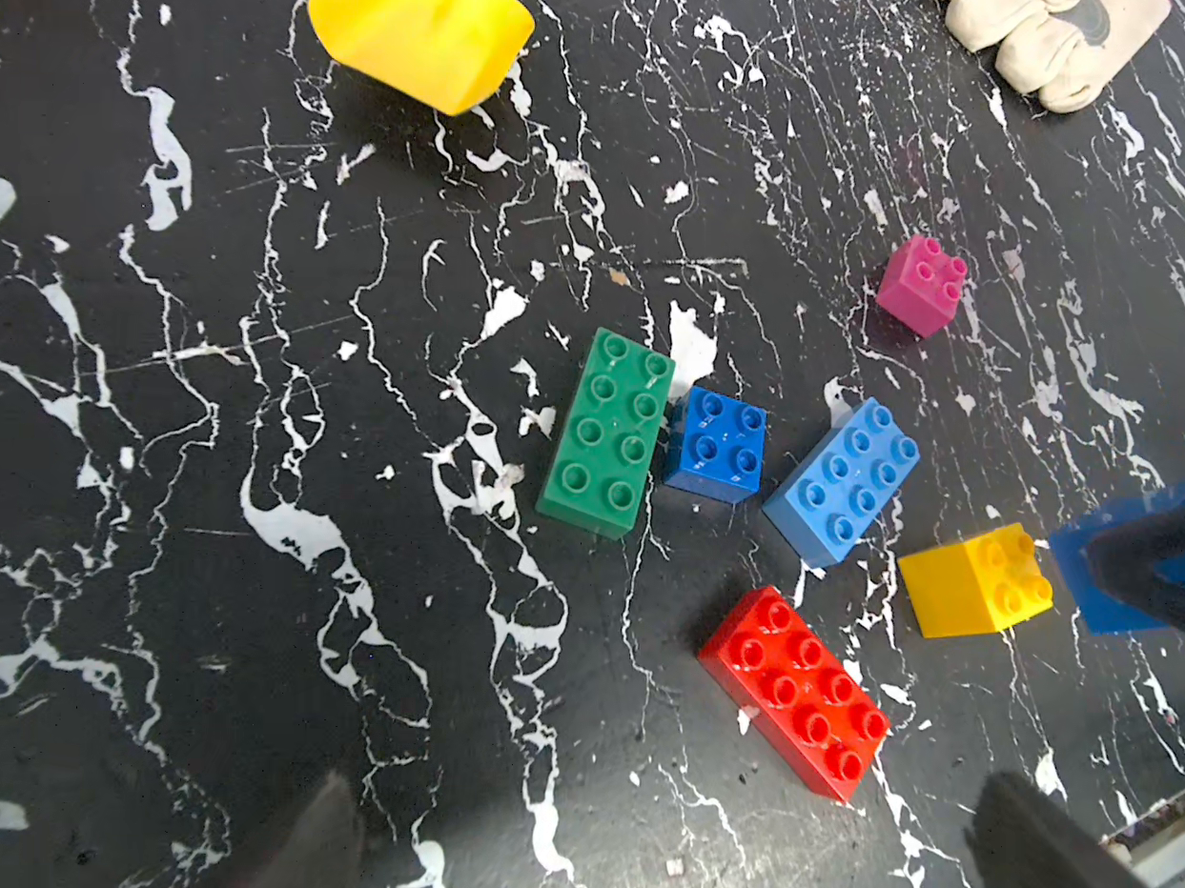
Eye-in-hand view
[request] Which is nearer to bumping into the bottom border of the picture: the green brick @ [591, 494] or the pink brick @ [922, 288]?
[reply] the green brick
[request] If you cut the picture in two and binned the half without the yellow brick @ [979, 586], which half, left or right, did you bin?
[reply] left
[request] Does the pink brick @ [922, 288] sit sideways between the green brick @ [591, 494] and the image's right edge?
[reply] yes
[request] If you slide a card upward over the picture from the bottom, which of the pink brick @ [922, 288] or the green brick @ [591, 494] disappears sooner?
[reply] the green brick
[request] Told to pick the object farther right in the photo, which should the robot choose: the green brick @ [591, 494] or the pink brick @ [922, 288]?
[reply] the pink brick
